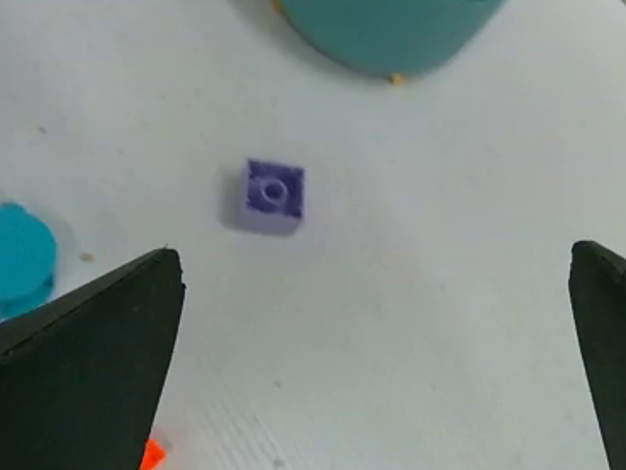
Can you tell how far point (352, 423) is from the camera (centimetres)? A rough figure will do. Roughly 33 cm from the viewpoint.
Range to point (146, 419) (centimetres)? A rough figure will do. It's about 14 cm away.
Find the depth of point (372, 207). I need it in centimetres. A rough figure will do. Maybe 39 cm.
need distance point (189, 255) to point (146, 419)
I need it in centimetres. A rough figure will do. 21 cm or so.
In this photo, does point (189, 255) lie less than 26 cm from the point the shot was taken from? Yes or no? no
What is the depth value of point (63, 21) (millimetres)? Roughly 369 mm.
